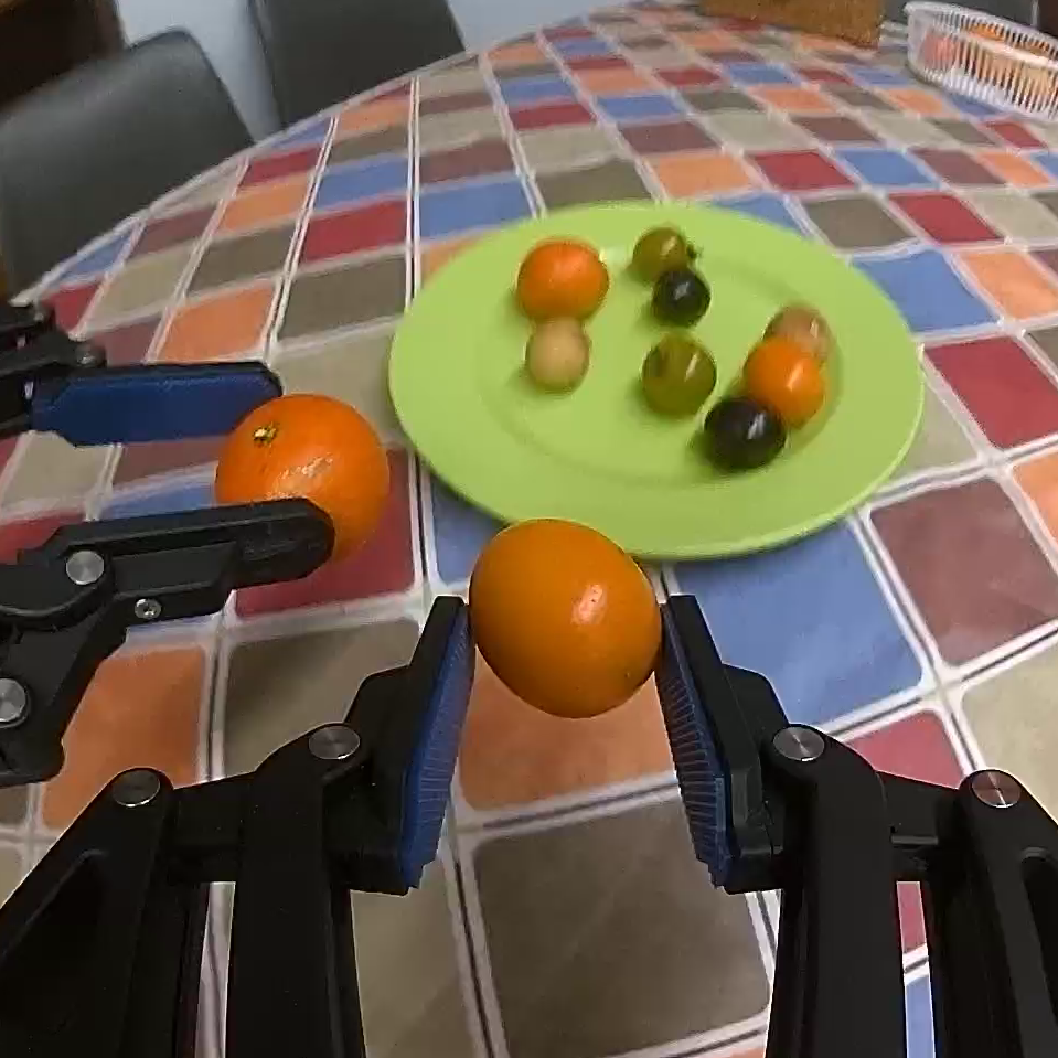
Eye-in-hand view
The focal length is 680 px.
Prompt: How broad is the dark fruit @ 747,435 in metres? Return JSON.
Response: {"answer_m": 0.027}

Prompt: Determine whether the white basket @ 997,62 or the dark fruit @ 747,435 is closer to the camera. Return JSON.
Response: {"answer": "dark fruit"}

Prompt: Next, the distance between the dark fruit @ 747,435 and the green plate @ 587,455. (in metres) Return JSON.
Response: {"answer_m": 0.059}

